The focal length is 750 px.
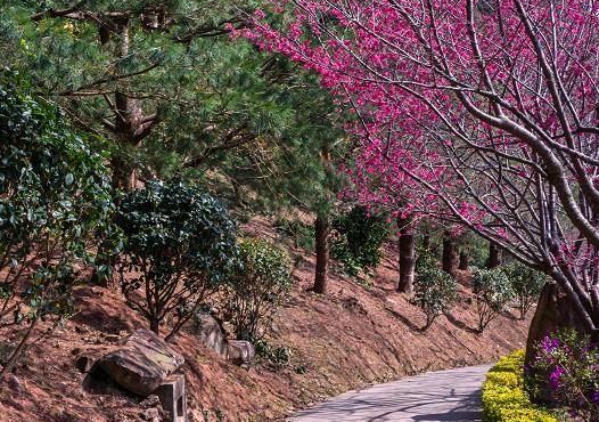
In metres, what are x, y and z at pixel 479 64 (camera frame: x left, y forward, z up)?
(-1.25, 5.14, 1.01)

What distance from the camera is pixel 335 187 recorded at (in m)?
13.0

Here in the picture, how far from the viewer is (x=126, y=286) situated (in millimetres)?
9914

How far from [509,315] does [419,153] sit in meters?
17.8

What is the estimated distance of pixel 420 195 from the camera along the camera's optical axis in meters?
9.46

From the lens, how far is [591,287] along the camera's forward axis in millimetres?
8217

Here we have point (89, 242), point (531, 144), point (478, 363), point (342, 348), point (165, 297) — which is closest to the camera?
point (531, 144)

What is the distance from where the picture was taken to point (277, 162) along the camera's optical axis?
11.5 meters

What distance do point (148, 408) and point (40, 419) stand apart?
1.27 meters

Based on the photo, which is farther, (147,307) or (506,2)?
(147,307)

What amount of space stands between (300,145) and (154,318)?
11.2ft

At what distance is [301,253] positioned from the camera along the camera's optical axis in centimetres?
2059

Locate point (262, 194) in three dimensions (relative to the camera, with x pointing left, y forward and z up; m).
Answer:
(0.57, 11.67, 0.26)

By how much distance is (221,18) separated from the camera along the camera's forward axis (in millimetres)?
10032

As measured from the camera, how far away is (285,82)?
11.6 meters

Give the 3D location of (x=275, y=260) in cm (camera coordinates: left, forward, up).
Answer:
(36, 1132, -75)

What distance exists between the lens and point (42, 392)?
7046 mm

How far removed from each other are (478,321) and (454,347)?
11.7 ft

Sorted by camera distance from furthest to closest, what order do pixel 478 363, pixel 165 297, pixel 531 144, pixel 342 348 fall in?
pixel 478 363 > pixel 342 348 > pixel 165 297 > pixel 531 144

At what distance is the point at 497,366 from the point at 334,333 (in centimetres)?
397

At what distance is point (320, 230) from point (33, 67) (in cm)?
961

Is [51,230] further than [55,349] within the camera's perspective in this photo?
No

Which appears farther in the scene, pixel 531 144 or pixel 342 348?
pixel 342 348
